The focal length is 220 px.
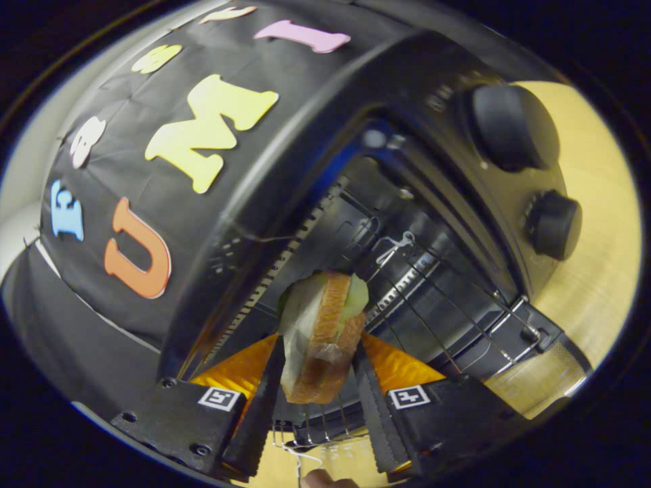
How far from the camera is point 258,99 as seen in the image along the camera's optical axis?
17.95 inches

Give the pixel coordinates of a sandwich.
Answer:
(321,335)

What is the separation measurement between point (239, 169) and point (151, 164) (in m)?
0.325

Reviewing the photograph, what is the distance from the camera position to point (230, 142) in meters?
0.483

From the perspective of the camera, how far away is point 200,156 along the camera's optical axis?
0.489m

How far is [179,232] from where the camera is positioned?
1.724ft

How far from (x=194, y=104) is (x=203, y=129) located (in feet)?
0.435

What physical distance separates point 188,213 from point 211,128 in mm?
279

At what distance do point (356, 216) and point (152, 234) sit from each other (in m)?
0.609

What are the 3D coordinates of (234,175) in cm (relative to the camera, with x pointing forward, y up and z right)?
(50.2, 19.9, -22.7)

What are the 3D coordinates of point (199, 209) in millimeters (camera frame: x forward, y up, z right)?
(516, 107, -331)

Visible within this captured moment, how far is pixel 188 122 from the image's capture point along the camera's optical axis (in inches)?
18.27

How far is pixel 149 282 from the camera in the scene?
547mm

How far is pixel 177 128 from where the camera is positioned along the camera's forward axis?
1.528 ft

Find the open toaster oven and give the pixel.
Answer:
(423, 170)

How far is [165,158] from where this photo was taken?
19.06 inches
